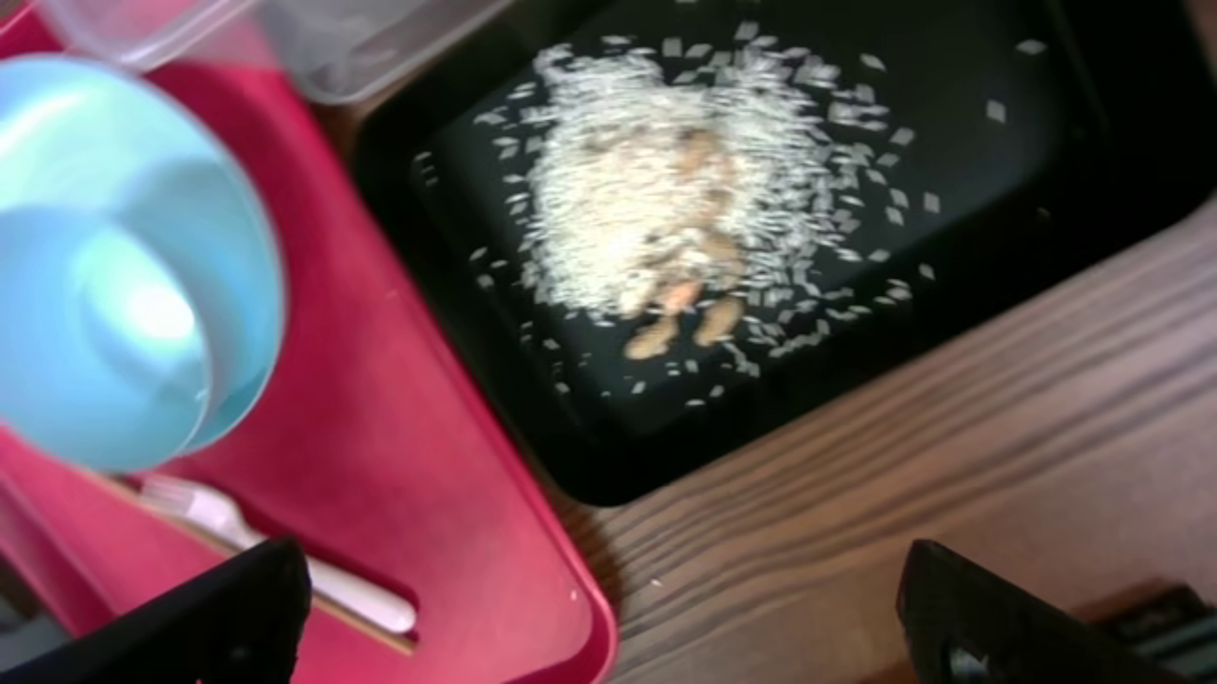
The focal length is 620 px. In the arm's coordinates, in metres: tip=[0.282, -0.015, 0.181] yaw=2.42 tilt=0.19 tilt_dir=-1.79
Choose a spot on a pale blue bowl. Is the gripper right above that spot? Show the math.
Pale blue bowl: pixel (141, 268)
Where the gripper would land: (644, 312)
Gap right in the picture ~ -0.244 m
Gap up in the picture ~ 0.014 m
Picture right, in the arm's axes = (cos(yaw), sin(yaw)) = (cos(2.42), sin(2.42)) = (-0.751, 0.661)
Picture up, in the arm's axes = (-sin(yaw), cos(yaw)) = (-0.661, -0.751)
Move = gap right * picture right + gap up * picture up = -0.244 * (-0.751, 0.661) + 0.014 * (-0.661, -0.751) = (0.174, -0.172) m
New position = tip + move = (0.282, -0.015) + (0.174, -0.172) = (0.456, -0.187) m
Distance to move = sqrt(0.174**2 + (-0.172)**2) = 0.245 m
Lined up (within 0.02 m)? 0.245 >= 0.02, so no
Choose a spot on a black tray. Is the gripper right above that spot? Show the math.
Black tray: pixel (1062, 183)
Where the gripper would land: (644, 312)
Gap right in the picture ~ 0.166 m
Gap up in the picture ~ 0.057 m
Picture right, in the arm's axes = (cos(yaw), sin(yaw)) = (cos(2.42), sin(2.42)) = (-0.751, 0.661)
Picture up, in the arm's axes = (-sin(yaw), cos(yaw)) = (-0.661, -0.751)
Move = gap right * picture right + gap up * picture up = 0.166 * (-0.751, 0.661) + 0.057 * (-0.661, -0.751) = (-0.162, 0.067) m
New position = tip + move = (0.282, -0.015) + (-0.162, 0.067) = (0.120, 0.052) m
Distance to move = sqrt((-0.162)**2 + 0.067**2) = 0.175 m
Lined up (within 0.02 m)? 0.175 >= 0.02, so no
